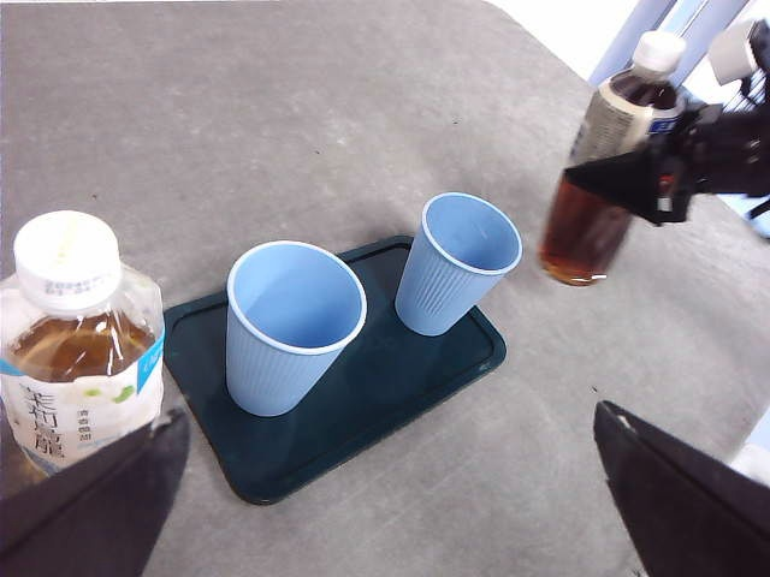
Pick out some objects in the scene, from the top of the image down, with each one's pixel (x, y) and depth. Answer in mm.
blue plastic cup: [463, 244], 471 mm
blue plastic cup: [294, 308], 381 mm
black tray: [390, 374], 448 mm

